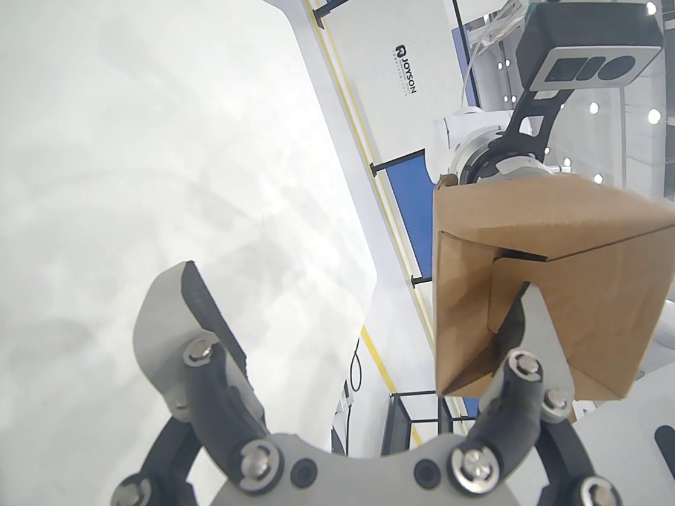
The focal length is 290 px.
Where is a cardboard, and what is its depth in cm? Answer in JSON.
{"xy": [600, 250], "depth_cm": 9.6}
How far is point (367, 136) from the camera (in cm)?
288.3
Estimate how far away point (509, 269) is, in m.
0.109
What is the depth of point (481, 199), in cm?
12.4
